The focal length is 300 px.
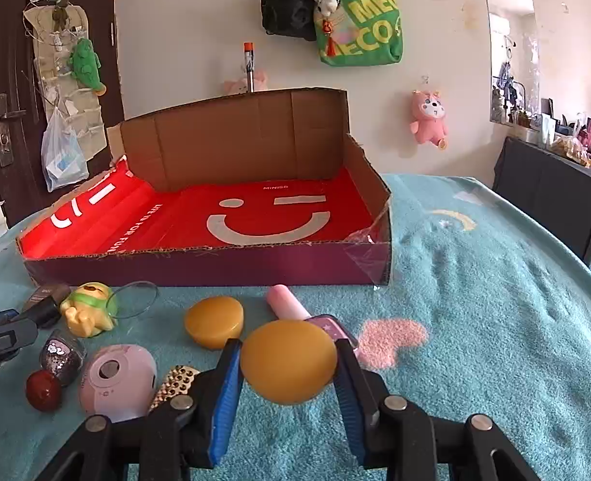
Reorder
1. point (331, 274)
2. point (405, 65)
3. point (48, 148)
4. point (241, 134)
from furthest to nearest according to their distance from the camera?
1. point (405, 65)
2. point (48, 148)
3. point (241, 134)
4. point (331, 274)

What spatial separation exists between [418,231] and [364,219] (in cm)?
7.4

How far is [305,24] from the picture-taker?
88.7 centimetres

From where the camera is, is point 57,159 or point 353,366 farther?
point 57,159

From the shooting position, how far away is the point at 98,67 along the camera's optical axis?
34.17 inches

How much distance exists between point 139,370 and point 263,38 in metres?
1.299

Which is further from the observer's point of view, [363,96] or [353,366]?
[363,96]

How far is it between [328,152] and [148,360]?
0.362 m

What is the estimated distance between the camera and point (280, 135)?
1.340 feet

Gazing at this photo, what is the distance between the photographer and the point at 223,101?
38.6 cm

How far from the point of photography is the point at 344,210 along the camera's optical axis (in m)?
0.320

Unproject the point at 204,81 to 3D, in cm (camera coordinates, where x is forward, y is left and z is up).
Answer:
(114.9, 39.6, 72.5)

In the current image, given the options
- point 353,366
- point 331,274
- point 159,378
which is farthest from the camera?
point 331,274

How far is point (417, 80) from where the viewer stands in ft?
3.442

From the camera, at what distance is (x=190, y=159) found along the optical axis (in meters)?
0.429

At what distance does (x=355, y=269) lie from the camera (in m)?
0.205

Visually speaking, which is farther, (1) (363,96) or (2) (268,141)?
(1) (363,96)

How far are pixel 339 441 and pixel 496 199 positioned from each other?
412mm

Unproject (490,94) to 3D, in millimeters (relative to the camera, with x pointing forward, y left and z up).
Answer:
(1011, -877, 689)

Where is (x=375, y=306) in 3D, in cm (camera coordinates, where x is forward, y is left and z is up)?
(19.5, -5.5, -4.5)

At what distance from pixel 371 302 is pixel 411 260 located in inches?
2.76

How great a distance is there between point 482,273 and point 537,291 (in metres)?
0.058

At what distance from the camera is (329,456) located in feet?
0.344
